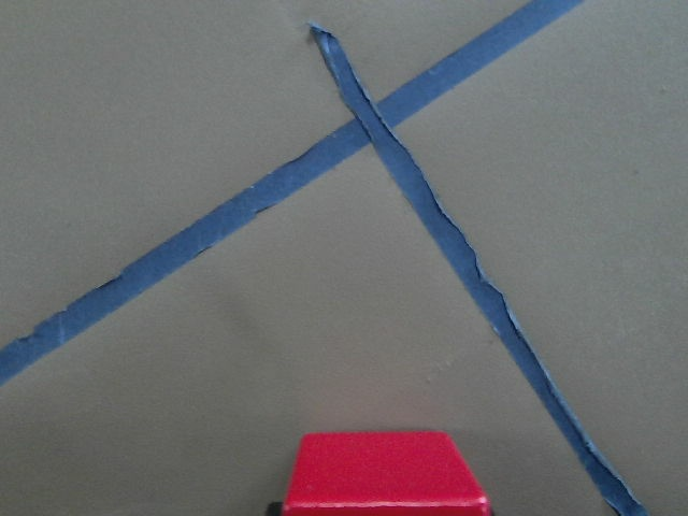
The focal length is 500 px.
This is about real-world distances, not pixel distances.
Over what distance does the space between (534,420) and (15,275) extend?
0.586 ft

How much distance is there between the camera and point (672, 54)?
0.568ft

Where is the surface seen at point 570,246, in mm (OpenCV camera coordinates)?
(77, -5, 171)

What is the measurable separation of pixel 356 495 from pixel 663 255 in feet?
0.43

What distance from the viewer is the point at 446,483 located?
13.1 cm

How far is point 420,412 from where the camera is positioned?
168 millimetres

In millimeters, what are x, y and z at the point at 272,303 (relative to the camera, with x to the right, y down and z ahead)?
(-24, 14, 166)

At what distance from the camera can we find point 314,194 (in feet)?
0.55

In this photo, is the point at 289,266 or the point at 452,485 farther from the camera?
the point at 289,266

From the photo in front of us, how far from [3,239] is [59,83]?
5.4 cm

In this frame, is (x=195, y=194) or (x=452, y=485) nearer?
(x=452, y=485)

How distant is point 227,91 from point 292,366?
9.4cm

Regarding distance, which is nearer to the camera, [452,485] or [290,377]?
[452,485]

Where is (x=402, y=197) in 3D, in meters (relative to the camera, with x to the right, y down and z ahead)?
(0.020, -0.021, 0.168)

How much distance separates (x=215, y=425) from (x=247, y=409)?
1.2cm

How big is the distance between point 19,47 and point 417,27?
0.13m

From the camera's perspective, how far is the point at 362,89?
16.8cm

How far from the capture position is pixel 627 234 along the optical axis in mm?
172

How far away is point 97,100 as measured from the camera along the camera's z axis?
0.16m

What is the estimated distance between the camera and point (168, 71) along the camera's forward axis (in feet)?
0.54

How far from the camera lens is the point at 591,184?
17.2 centimetres
